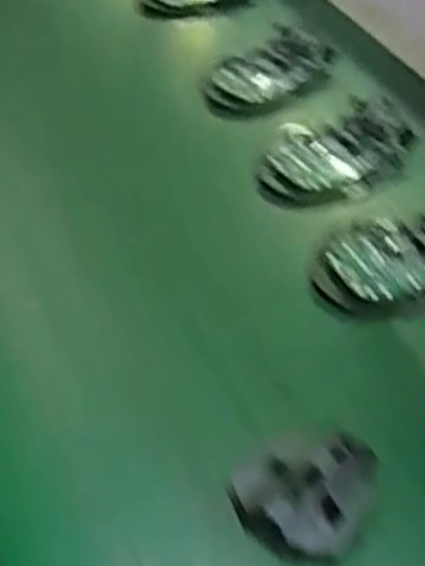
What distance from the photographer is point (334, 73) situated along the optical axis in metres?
0.566

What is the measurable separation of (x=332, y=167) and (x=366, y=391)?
0.152 meters

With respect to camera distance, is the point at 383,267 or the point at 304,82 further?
the point at 304,82

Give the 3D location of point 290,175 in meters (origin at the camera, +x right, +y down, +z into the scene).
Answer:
(0.049, -0.067, 0.476)

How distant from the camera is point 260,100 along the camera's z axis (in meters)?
0.547

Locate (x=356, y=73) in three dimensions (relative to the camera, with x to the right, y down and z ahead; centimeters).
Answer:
(10.8, -15.7, 56.6)

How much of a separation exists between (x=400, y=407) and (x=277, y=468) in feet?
0.353

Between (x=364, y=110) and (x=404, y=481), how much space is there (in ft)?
0.806

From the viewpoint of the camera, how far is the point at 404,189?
1.575ft

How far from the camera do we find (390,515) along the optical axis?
0.407 meters

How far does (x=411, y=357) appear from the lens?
395 millimetres

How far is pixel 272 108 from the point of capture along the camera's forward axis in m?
0.541

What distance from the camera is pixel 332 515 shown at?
0.311 metres

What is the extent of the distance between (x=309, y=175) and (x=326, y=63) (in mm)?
138

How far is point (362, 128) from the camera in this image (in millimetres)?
505

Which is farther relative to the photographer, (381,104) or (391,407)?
(381,104)

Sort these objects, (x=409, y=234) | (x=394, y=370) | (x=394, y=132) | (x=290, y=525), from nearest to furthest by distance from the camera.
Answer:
(x=290, y=525), (x=394, y=370), (x=409, y=234), (x=394, y=132)

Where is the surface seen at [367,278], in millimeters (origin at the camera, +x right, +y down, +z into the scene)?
(87, -2, 419)

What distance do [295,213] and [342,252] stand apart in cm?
5.5

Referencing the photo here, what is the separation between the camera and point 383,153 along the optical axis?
1.623 feet

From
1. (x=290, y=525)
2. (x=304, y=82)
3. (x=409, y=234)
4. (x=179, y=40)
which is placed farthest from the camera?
(x=179, y=40)

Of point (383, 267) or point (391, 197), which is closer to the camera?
point (383, 267)

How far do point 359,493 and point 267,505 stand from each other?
40mm
